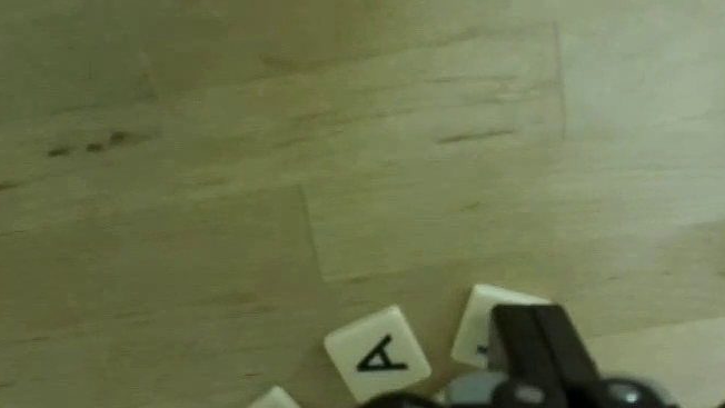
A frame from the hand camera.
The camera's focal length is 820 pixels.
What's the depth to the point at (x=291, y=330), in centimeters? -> About 18.2 centimeters
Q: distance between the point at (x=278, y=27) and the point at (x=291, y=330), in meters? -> About 0.066 meters
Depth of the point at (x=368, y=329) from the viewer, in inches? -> About 7.0 inches
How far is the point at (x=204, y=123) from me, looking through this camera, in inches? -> About 6.6 inches
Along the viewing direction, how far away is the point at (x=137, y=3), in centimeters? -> About 16.2 centimeters
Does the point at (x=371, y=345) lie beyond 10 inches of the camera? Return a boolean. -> False
